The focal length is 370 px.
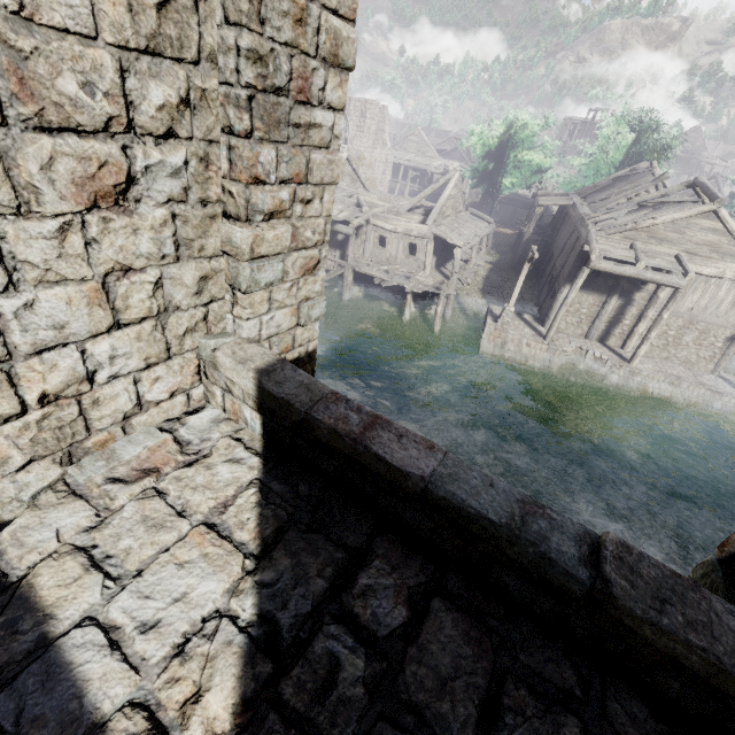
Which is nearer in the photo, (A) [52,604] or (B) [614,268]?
(A) [52,604]

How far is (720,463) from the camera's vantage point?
16453 mm

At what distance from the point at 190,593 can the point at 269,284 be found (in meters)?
2.80

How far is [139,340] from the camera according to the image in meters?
3.29

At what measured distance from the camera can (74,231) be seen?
253cm

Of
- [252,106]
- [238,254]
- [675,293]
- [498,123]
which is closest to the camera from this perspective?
[252,106]

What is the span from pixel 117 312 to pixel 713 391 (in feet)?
86.8

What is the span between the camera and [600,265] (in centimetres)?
1898

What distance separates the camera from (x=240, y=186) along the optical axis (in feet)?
10.3

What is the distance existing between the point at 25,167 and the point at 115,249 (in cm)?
68

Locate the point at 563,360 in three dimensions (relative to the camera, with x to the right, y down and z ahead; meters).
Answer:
(11.83, -0.45, 22.20)

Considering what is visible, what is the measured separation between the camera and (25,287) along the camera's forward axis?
2449 millimetres

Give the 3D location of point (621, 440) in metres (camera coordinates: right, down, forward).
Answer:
(11.69, 3.35, 16.89)

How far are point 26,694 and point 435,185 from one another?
29.2 meters

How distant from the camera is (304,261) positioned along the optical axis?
4.22 m

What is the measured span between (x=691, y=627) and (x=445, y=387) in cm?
1674

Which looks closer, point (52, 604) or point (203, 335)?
point (52, 604)

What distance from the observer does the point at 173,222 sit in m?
3.06

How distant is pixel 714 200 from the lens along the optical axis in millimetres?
17734

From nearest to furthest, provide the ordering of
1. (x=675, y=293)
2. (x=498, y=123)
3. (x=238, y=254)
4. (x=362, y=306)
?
(x=238, y=254) < (x=675, y=293) < (x=362, y=306) < (x=498, y=123)

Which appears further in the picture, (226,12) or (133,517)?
(133,517)

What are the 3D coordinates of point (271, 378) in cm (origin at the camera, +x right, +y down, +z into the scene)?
(-93, 11, 356)

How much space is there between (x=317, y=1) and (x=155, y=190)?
6.50 feet
